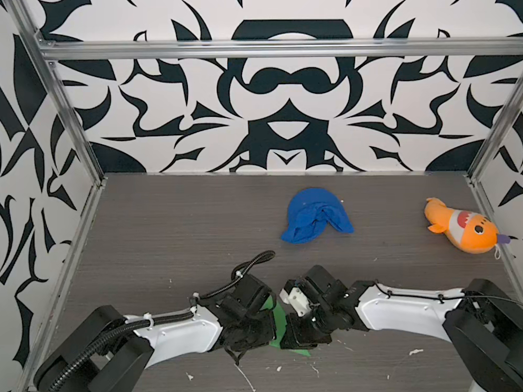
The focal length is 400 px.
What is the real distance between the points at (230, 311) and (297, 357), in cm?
24.8
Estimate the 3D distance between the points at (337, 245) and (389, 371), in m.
0.347
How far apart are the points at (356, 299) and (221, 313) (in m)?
0.227
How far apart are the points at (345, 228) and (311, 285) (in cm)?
37.1
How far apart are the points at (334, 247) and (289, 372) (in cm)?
36.3
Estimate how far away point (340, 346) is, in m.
0.902
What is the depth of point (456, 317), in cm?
49.6
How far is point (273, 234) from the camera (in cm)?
109.1
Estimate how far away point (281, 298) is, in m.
0.885
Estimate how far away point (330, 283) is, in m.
0.748
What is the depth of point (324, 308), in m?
0.732
